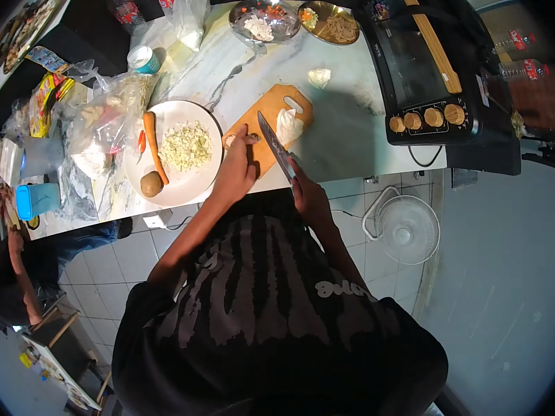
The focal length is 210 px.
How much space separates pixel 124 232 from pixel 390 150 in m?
1.502

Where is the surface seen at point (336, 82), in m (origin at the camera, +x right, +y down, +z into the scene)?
(0.165, -0.348, 0.502)

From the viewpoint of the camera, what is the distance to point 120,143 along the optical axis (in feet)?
1.165

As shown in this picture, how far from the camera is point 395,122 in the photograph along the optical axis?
46.4 cm

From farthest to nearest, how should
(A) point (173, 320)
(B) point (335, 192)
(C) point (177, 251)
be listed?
(B) point (335, 192)
(C) point (177, 251)
(A) point (173, 320)

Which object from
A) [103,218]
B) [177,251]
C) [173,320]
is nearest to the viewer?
[173,320]

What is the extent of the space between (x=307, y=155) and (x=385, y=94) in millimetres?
309

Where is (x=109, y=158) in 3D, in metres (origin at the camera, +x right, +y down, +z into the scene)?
(-0.421, -0.131, 0.405)

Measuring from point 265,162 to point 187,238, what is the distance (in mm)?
244

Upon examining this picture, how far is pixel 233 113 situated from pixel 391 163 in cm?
46.6

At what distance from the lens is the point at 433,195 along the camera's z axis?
5.412 feet

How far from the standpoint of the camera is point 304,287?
0.252 metres

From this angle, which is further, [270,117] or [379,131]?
[379,131]

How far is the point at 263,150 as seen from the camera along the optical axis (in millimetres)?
490

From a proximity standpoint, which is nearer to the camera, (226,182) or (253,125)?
(226,182)

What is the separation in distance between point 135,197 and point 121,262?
1.364 meters

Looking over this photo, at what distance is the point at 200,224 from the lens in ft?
1.337

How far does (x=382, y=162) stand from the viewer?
56.0 centimetres

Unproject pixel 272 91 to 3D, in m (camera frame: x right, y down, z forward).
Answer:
(-0.010, -0.282, 0.464)

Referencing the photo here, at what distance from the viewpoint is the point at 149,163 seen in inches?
17.71

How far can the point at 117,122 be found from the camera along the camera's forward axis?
34.6 cm

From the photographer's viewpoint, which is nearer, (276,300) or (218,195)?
(276,300)

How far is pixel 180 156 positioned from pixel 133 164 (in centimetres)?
13.1
